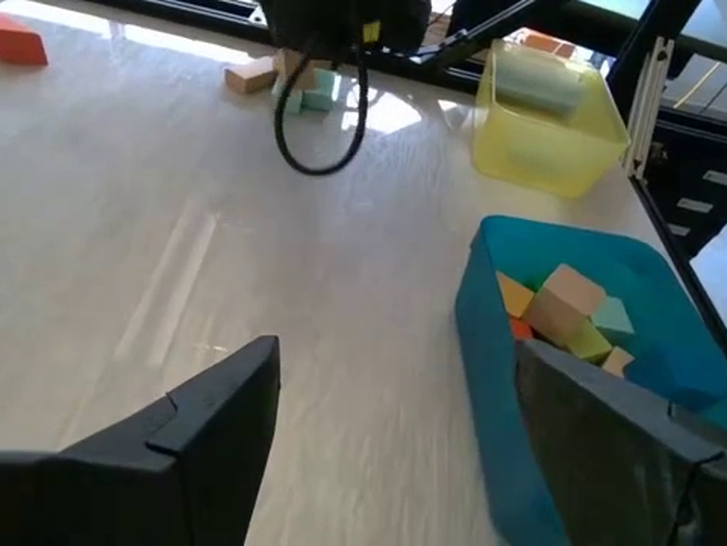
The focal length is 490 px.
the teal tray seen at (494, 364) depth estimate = 0.269 meters
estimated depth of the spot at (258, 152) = 0.432 meters
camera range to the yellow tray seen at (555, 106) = 0.606 meters
